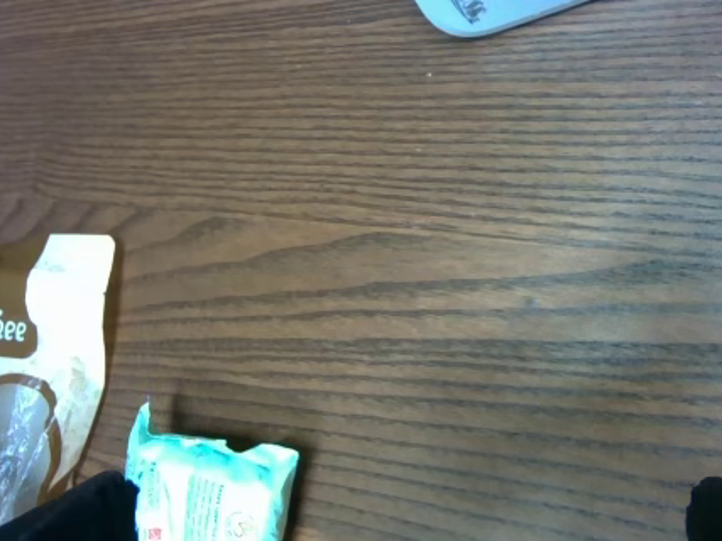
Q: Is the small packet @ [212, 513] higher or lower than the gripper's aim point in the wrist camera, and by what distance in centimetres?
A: Should be 8.4 cm down.
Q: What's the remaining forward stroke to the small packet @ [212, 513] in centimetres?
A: About 7.9 cm along the axis.
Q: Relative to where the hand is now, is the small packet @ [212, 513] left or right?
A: It's left for the small packet @ [212, 513].
